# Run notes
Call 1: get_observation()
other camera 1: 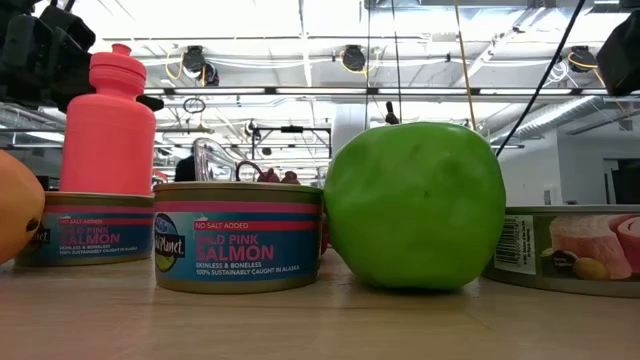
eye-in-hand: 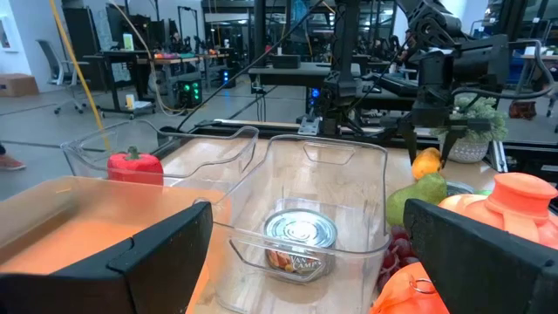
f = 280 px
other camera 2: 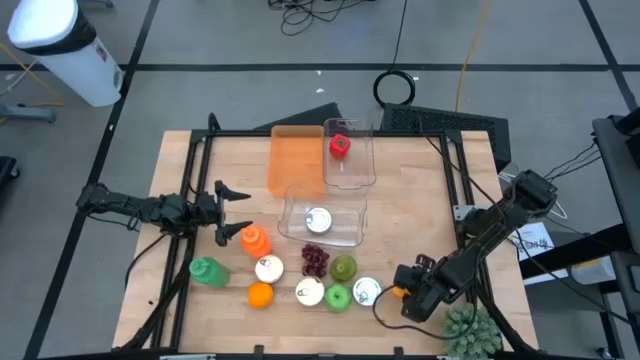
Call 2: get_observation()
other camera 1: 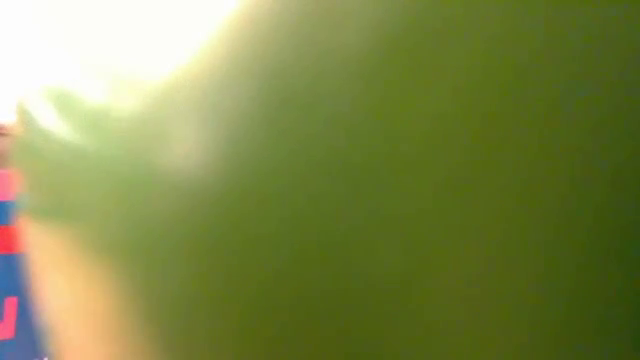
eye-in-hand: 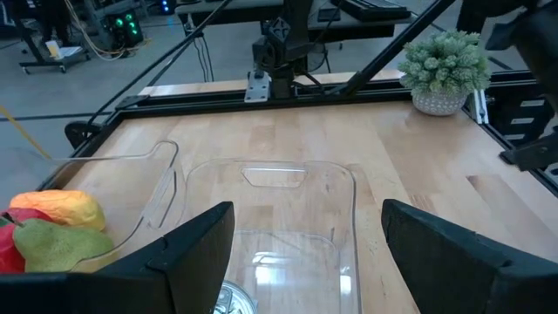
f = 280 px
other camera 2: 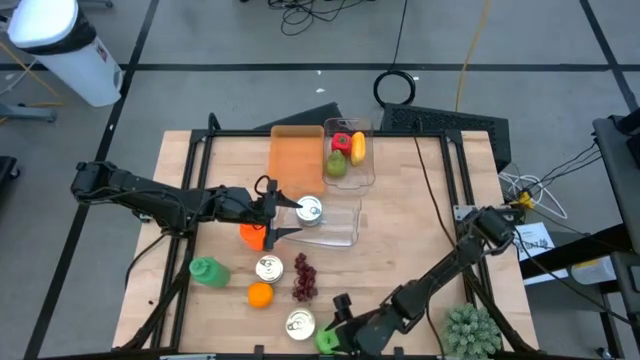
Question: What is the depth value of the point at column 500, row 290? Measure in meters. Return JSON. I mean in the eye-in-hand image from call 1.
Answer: {"answer_m": 0.065}

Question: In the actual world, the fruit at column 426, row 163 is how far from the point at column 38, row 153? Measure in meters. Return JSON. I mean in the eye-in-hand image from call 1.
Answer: {"answer_m": 3.339}

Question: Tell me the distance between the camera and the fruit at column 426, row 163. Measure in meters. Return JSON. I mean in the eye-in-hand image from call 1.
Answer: {"answer_m": 0.499}

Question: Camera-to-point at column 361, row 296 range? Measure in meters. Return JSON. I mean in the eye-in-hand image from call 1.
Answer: {"answer_m": 0.281}

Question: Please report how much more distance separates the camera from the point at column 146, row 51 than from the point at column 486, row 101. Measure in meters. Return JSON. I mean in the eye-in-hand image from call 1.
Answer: {"answer_m": 2.994}

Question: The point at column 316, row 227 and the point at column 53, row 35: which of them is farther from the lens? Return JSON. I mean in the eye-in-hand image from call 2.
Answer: {"answer": "point at column 53, row 35"}

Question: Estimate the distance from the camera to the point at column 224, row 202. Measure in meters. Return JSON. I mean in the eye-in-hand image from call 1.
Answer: {"answer_m": 0.315}

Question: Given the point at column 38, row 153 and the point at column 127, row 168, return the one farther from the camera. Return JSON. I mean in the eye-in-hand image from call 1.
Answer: {"answer": "point at column 38, row 153"}

